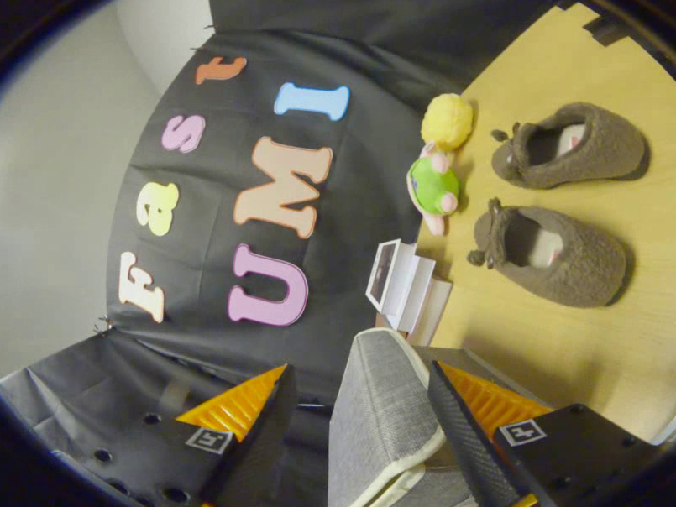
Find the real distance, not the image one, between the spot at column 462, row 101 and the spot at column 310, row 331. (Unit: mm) 995
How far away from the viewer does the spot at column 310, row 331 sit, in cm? 101.4
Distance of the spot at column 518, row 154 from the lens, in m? 0.226
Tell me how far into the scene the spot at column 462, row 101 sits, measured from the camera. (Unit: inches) 20.4
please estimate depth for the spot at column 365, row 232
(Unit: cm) 97.7
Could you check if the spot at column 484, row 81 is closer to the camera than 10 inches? no
